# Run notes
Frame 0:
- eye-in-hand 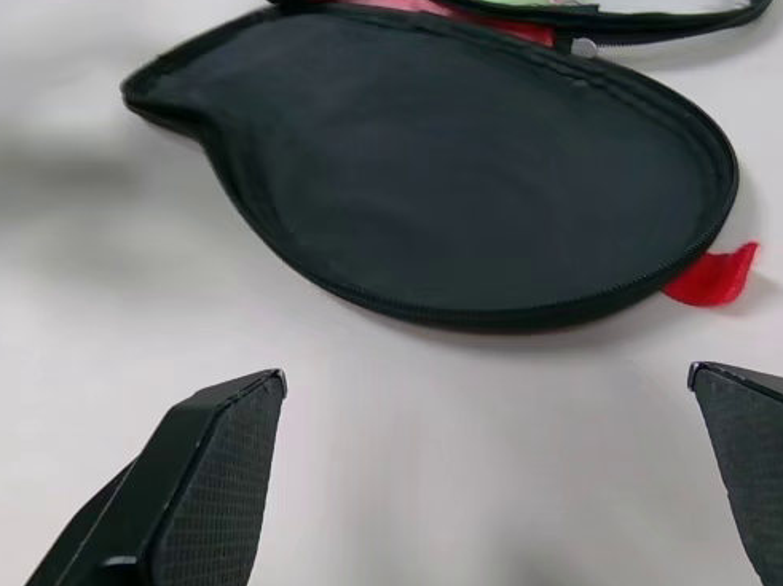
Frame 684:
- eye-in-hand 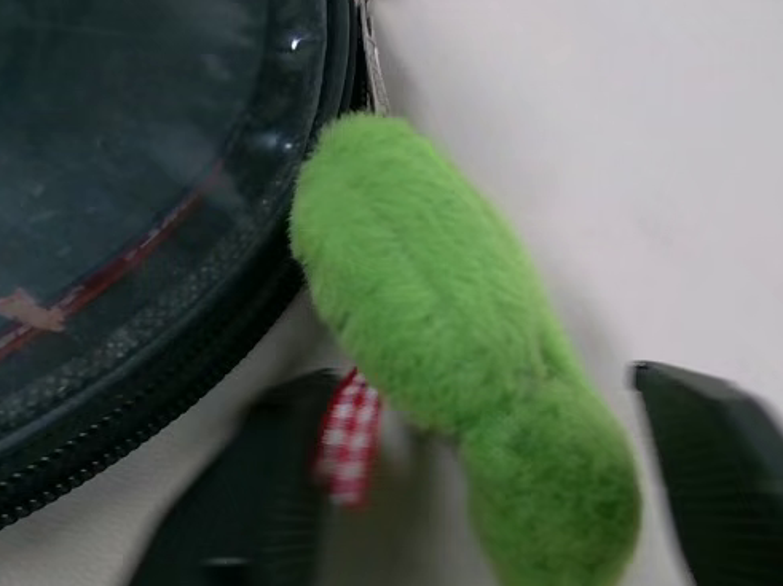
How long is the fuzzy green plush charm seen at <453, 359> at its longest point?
Approximately 79 mm.

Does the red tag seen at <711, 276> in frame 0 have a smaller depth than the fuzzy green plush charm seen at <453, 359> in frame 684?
No.

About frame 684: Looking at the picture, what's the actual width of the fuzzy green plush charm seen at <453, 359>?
Approximately 28 mm.

